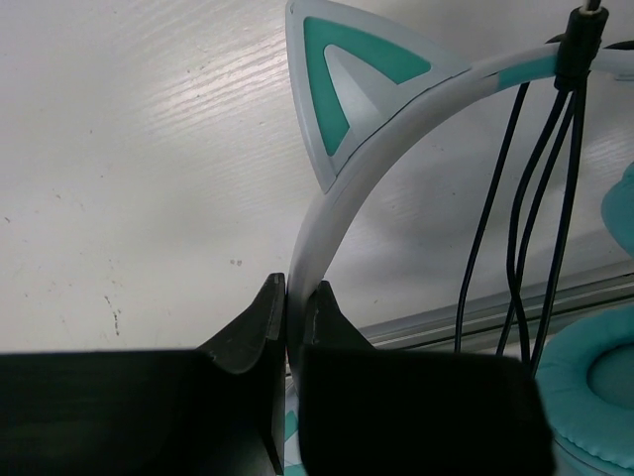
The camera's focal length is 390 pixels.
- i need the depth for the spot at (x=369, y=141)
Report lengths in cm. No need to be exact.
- About 11 centimetres.
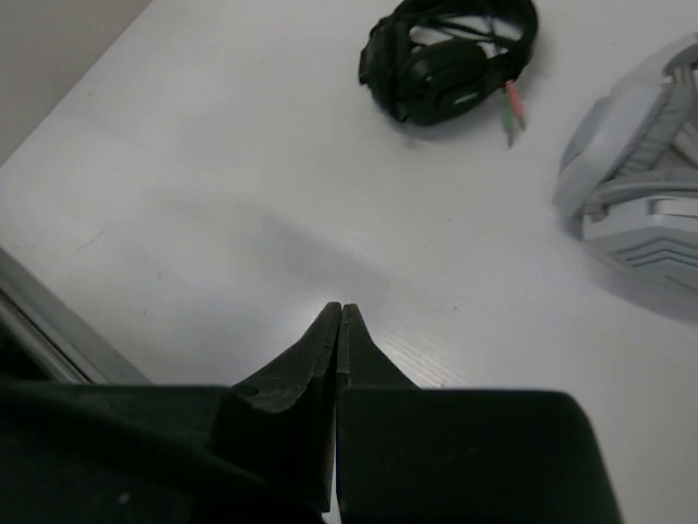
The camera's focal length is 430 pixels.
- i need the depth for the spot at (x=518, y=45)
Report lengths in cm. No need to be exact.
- About 39 centimetres.
